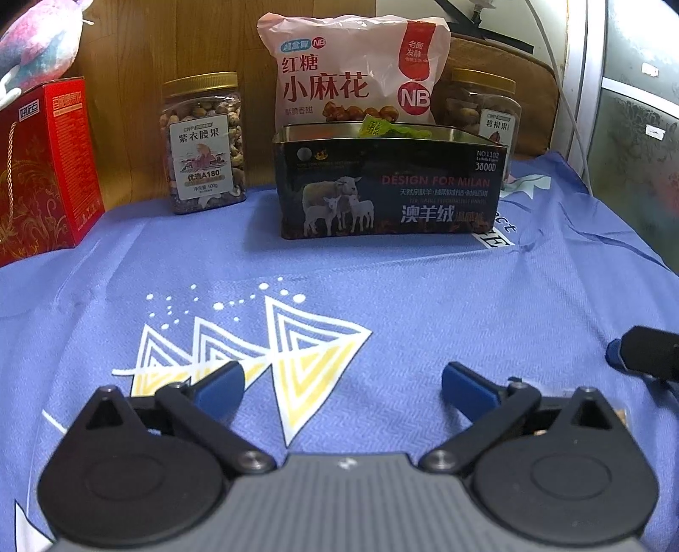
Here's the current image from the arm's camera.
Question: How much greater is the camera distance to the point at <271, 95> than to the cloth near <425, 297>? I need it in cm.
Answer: ~14.1 centimetres

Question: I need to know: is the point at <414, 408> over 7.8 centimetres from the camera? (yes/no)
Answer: yes

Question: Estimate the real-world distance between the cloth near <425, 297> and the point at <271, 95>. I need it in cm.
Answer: ~32.9 centimetres

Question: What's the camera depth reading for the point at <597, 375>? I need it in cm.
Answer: ~14.9 centimetres

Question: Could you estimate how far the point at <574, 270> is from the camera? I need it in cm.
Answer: ~22.0 centimetres

